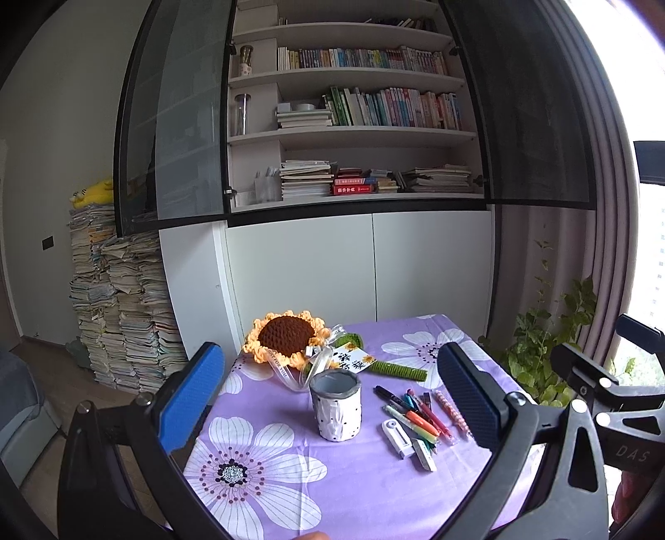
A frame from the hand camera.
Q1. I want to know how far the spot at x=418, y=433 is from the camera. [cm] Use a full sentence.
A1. From the lens, the spot at x=418, y=433 is about 30.5 cm away.

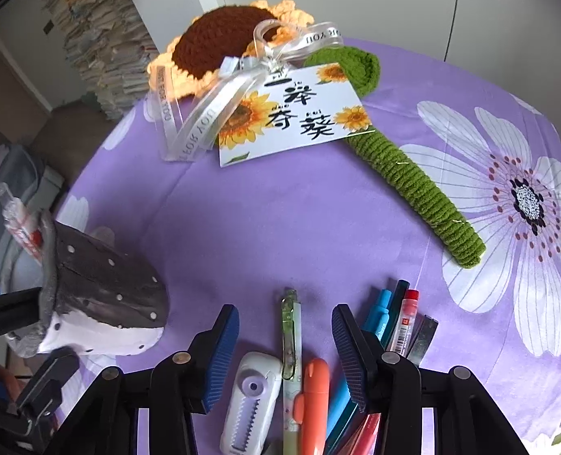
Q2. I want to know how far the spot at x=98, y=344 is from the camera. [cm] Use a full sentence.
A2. From the lens, the spot at x=98, y=344 is about 8.9 cm away.

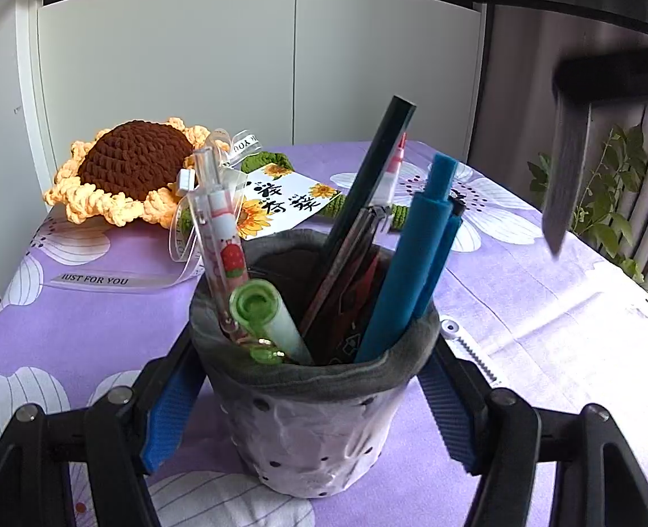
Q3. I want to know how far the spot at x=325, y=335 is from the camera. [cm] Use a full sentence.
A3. From the lens, the spot at x=325, y=335 is about 10.3 cm away.

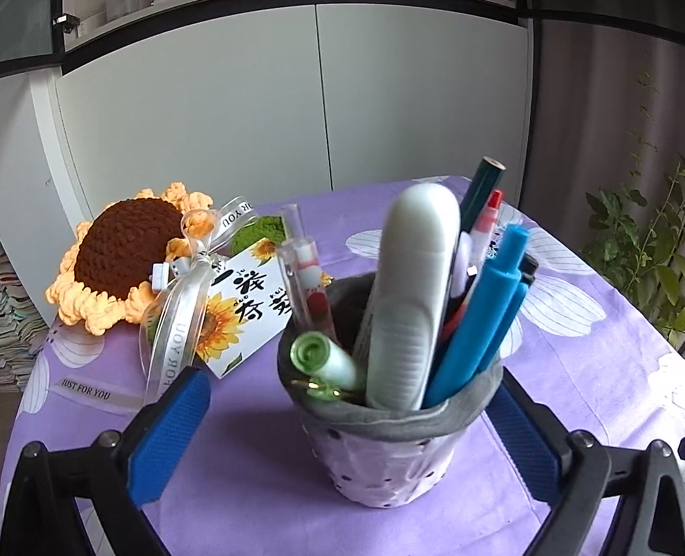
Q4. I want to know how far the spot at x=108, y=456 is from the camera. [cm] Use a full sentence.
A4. From the lens, the spot at x=108, y=456 is about 5.7 cm away.

